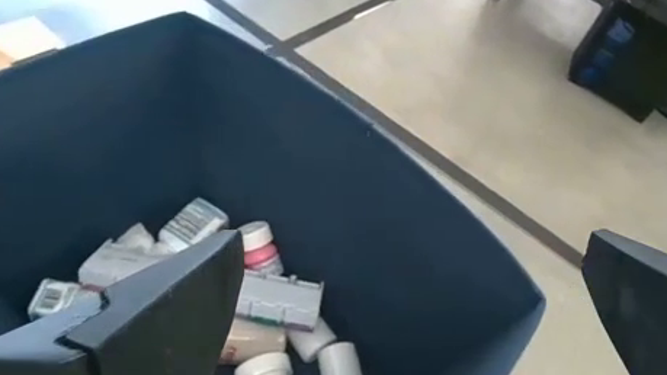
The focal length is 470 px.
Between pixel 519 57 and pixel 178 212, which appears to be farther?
pixel 519 57

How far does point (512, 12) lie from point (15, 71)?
2.883 metres

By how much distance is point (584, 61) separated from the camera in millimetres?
2294

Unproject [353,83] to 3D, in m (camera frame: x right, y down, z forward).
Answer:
(0.096, -0.469, 2.131)

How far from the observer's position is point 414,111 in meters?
2.079

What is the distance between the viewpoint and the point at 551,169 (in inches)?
77.86

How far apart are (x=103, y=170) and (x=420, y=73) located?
1966mm

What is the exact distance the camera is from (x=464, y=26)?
2.554 metres

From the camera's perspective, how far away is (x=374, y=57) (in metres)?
2.274

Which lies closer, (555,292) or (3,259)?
(3,259)

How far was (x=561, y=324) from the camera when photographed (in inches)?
59.30

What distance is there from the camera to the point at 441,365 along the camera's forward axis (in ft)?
1.371

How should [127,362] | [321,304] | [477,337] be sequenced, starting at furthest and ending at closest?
[321,304] > [477,337] > [127,362]

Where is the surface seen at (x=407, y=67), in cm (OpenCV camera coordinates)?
(36.3, -58.3, 226.5)

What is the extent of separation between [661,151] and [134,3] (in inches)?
103.57

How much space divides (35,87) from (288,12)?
2184 mm

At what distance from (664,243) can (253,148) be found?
1.971 meters

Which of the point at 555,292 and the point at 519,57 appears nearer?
the point at 555,292

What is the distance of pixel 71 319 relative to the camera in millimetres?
69

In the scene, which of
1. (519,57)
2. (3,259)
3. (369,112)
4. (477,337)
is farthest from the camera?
(519,57)

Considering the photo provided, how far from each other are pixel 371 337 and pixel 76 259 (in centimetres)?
30.6

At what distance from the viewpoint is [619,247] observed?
0.090 meters

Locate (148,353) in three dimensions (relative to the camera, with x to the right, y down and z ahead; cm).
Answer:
(-2.7, 2.4, 7.3)
